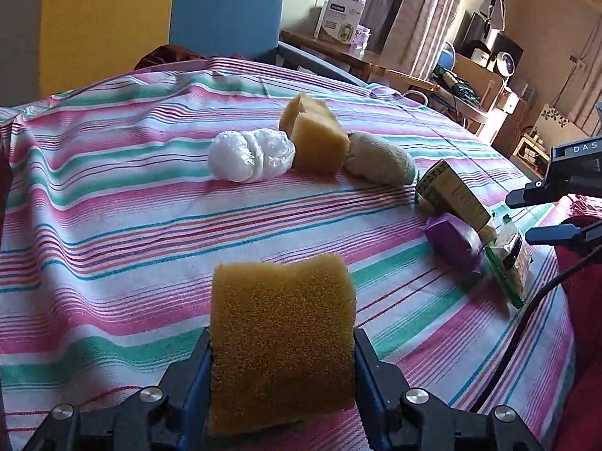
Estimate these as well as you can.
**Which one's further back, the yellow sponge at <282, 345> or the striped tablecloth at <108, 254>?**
the striped tablecloth

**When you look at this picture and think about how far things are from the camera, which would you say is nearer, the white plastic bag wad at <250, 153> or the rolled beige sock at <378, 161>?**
the white plastic bag wad

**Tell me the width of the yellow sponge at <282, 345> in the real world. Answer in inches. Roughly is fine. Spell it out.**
two inches

